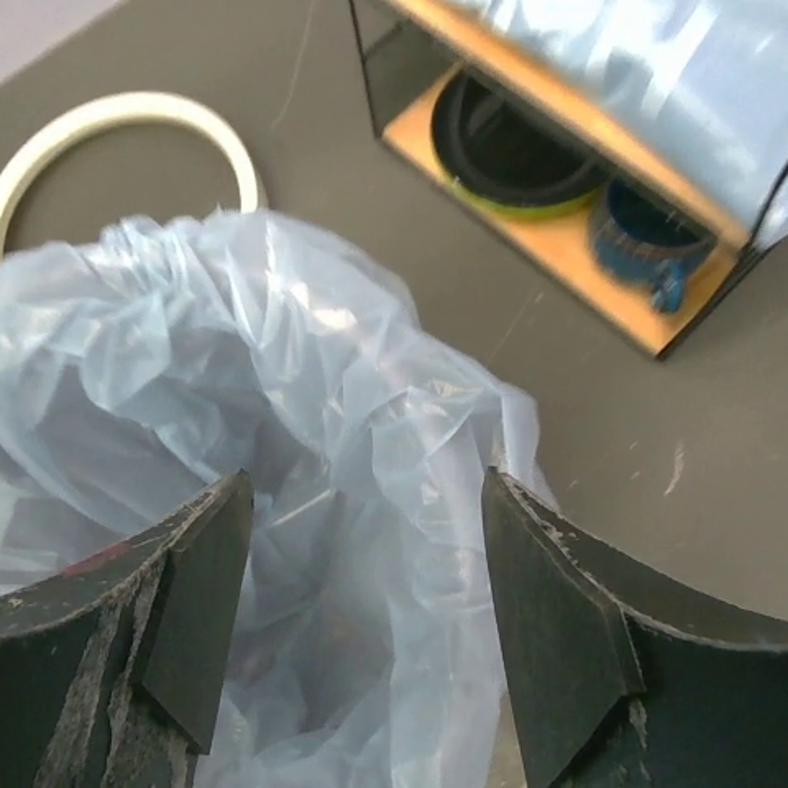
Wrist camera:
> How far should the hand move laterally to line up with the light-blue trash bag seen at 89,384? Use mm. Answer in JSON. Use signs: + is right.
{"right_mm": -101}
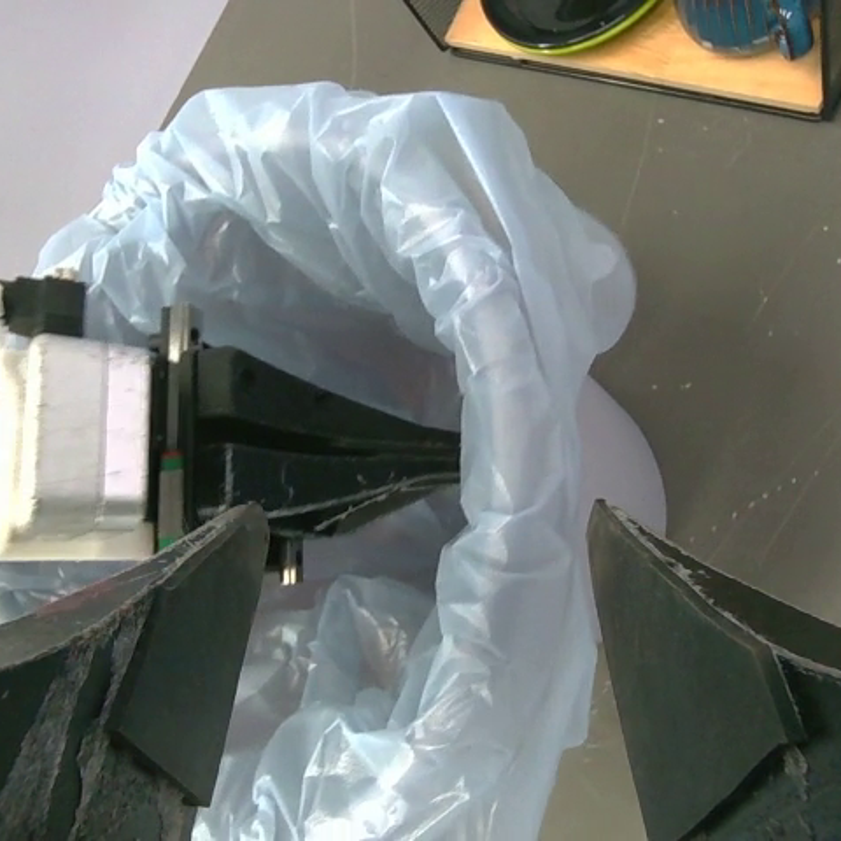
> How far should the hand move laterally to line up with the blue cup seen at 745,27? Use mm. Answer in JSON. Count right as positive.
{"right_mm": 172}
